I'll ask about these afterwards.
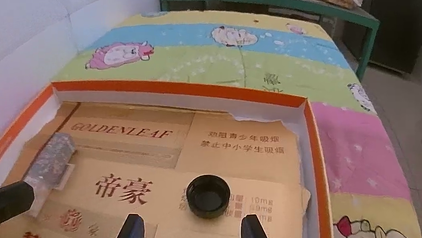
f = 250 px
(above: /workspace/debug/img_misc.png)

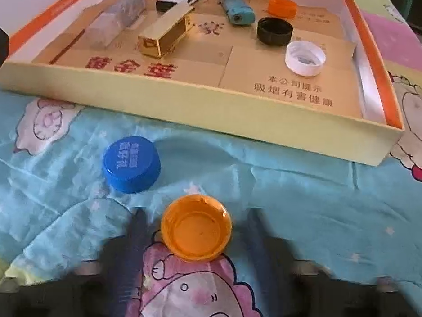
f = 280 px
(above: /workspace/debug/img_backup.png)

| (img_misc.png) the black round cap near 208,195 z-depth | 0.174 m |
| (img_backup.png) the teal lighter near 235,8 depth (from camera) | 0.231 m |
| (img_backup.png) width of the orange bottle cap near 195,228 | 0.031 m |
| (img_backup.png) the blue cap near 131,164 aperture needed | 0.029 m |
